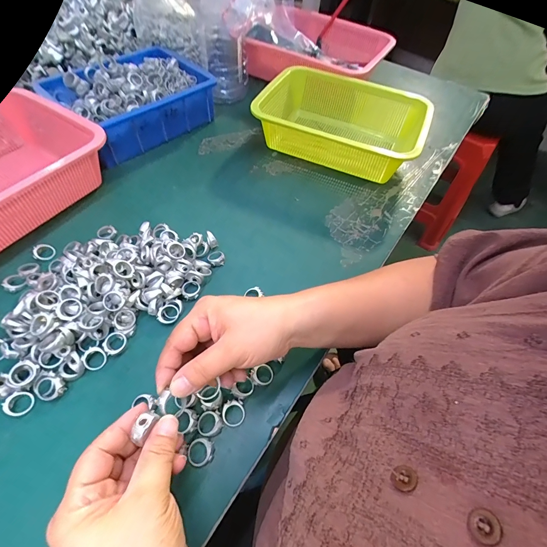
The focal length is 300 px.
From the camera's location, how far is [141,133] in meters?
0.474

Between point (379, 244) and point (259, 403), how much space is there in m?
0.265

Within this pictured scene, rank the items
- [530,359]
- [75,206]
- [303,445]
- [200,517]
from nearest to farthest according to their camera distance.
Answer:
[530,359], [303,445], [200,517], [75,206]

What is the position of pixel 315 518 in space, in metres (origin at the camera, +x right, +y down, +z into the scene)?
(0.024, 0.137, 0.169)

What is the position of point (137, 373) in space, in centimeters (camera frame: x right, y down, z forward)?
(-13.9, 10.2, 30.9)

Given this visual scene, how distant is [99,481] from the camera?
18.5 cm

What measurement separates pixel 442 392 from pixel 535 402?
40mm

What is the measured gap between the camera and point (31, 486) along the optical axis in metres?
0.254

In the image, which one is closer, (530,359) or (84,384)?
(530,359)

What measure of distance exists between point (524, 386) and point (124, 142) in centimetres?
53.5

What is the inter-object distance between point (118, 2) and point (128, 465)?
0.837m

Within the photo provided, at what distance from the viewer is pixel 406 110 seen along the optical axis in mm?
534

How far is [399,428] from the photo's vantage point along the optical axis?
17.7 centimetres

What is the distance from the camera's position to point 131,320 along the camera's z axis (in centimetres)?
33.1

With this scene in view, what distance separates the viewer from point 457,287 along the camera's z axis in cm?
28.6

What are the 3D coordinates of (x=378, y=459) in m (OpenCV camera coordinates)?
(0.059, 0.105, 0.170)

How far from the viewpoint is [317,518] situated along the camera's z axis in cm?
16.9

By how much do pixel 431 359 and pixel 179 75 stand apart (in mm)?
564

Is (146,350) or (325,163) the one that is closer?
(146,350)

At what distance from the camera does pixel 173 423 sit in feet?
0.712

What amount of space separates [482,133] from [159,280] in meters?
1.145

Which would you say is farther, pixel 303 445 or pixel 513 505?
pixel 303 445

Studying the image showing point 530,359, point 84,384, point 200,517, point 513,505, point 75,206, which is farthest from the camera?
point 75,206
